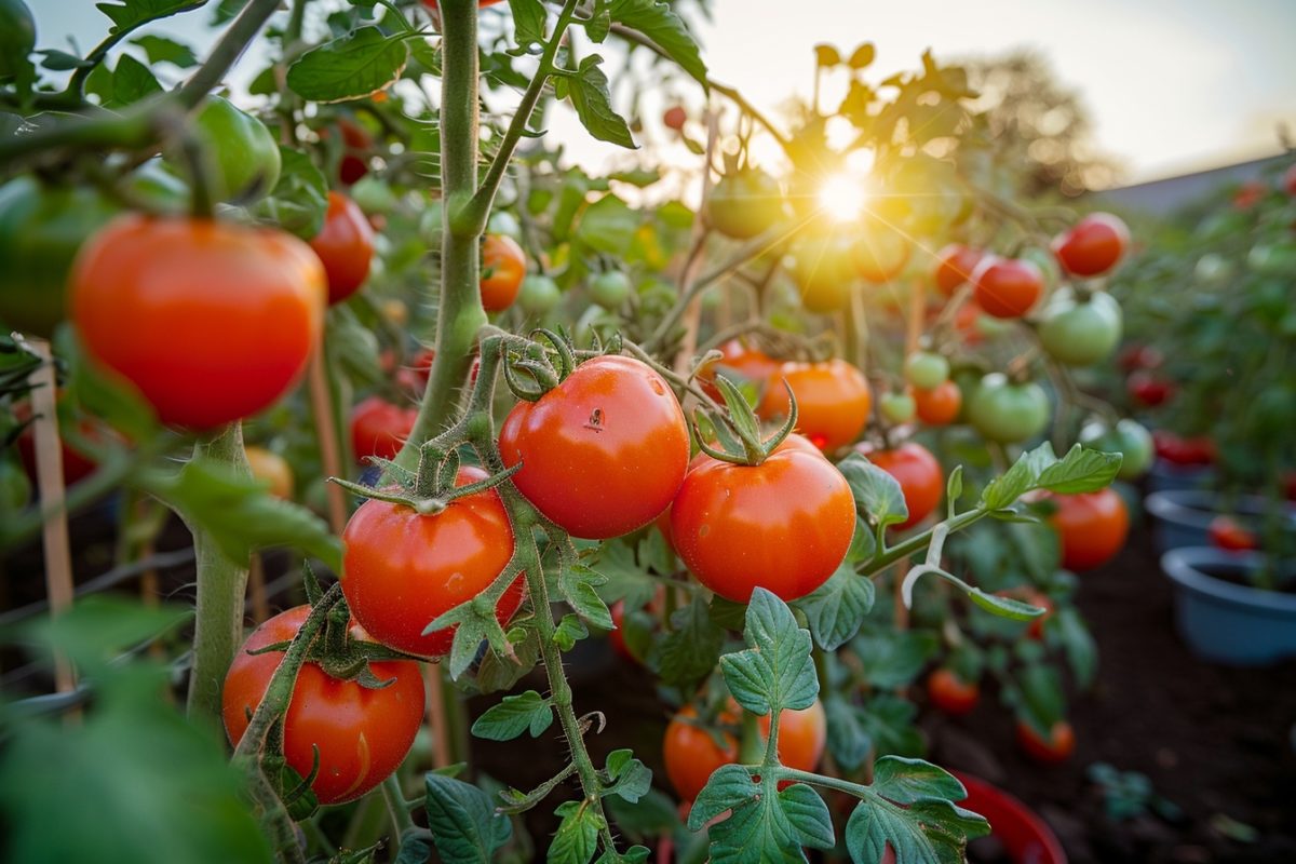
**Question:** How far is the green unripe tomato seen at (235, 151) to the thick green stalk seen at (215, 591), in centimeters? No need to be exact. Tell me briefly.
**Answer:** The distance is about 21 centimeters.

**Question:** How far into the scene is the wooden stake seen at (52, 499), counting from the camera, in centimeters? No need to be exact. Tell me briefly.
**Answer:** Roughly 61 centimeters.

**Question:** How broad is the thick green stalk seen at (215, 591), in centimeters? No need to be exact. Tell me briefly.
**Answer:** About 2 centimeters, judging by the image.

**Question:** From where the camera stands, is the green unripe tomato seen at (235, 151) or the thick green stalk seen at (215, 591) closer? Tell me briefly.
**Answer:** The green unripe tomato is closer to the camera.

**Question:** depth from camera for the ripe red tomato seen at (199, 312)
In centimeters, please. No need to be exact. Tell me briefly.
**Answer:** I'd say 24 centimeters.

